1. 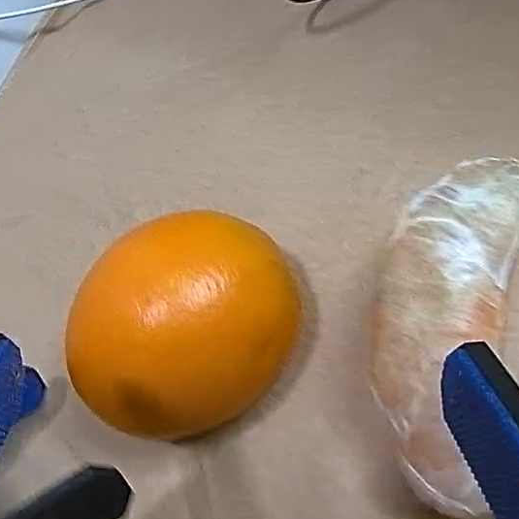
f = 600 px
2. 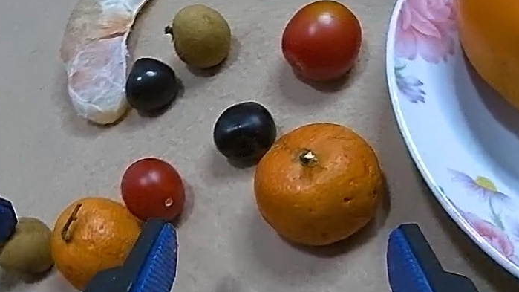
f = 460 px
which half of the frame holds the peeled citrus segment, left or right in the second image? left
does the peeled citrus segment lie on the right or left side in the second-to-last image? right
